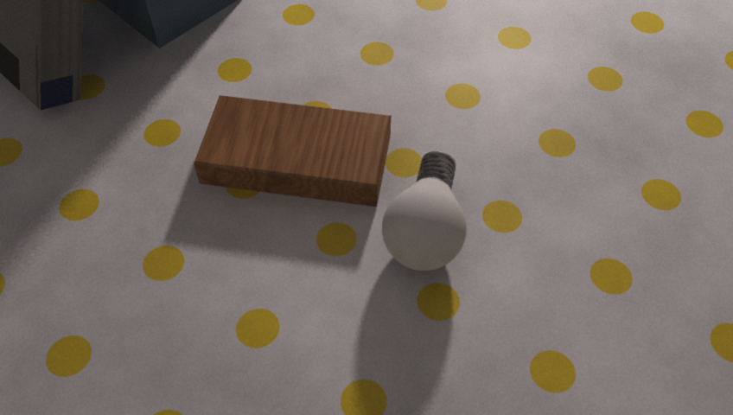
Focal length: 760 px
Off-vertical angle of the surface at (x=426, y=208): 83°
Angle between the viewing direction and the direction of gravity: 36°
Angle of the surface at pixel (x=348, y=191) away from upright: 0°
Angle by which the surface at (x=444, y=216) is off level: 29°
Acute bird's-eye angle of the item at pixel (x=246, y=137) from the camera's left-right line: 9°
